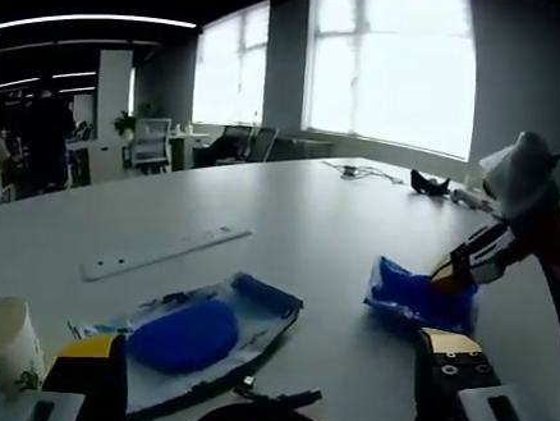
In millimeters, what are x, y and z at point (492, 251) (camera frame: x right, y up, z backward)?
(210, -37, -202)

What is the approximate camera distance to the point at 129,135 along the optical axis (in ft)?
9.484

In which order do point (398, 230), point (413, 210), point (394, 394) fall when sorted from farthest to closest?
point (413, 210) → point (398, 230) → point (394, 394)

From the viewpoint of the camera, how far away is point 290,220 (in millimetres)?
560

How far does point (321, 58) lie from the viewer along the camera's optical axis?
250.9cm

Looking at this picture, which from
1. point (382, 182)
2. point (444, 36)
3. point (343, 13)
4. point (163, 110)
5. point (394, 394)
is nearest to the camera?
point (394, 394)

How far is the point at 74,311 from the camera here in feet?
0.731

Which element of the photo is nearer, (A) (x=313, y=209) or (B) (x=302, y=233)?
(B) (x=302, y=233)

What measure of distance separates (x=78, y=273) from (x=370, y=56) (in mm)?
2663

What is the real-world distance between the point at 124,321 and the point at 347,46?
9.268 ft

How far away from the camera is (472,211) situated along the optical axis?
80.2 centimetres

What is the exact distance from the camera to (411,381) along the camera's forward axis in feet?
0.621

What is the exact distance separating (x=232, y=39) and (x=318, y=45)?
1.593 m

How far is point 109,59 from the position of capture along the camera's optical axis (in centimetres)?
395.9

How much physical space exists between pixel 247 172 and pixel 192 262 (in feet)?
2.296

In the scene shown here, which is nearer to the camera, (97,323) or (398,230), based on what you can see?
(97,323)

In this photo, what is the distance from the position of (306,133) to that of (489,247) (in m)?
2.687

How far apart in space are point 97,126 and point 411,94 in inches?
203.97

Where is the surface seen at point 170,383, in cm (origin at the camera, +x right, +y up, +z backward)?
(-8.4, -13.5, -16.7)

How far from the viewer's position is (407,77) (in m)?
1.954

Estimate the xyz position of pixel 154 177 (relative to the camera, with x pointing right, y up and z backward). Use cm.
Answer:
(-42.9, 11.7, -85.1)

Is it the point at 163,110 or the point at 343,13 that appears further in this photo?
the point at 163,110

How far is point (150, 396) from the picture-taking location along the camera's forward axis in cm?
14.9
